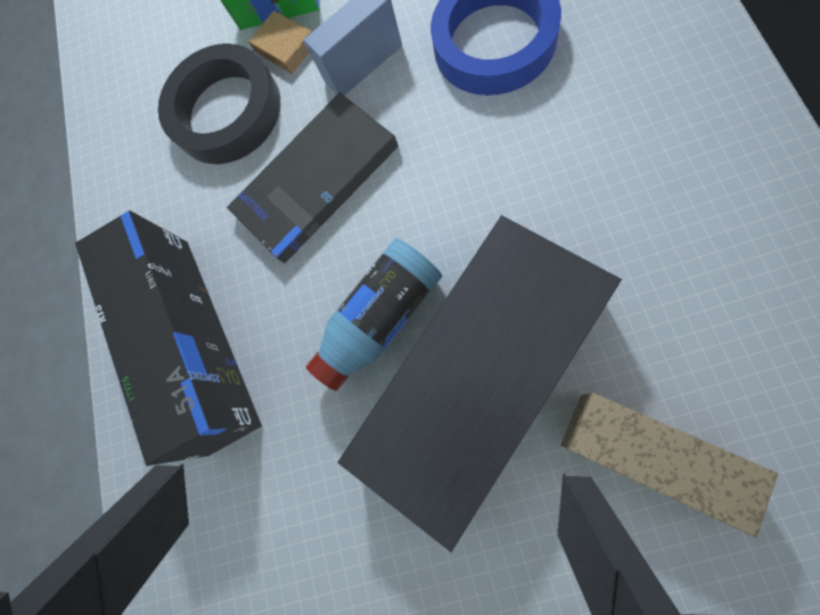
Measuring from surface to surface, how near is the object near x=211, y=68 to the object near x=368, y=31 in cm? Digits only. 4.4
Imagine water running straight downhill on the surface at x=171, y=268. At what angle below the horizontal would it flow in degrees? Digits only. 90
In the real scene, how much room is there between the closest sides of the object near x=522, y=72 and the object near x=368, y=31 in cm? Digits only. 2.9
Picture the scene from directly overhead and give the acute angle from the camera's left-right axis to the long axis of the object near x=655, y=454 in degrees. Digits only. 25
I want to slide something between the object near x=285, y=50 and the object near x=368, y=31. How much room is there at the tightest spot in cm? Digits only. 3.4
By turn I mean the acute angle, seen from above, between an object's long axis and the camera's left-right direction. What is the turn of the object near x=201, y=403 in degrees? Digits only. 62
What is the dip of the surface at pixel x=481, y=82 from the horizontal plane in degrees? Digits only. 90
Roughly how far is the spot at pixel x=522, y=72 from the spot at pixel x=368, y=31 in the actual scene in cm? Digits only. 13.1
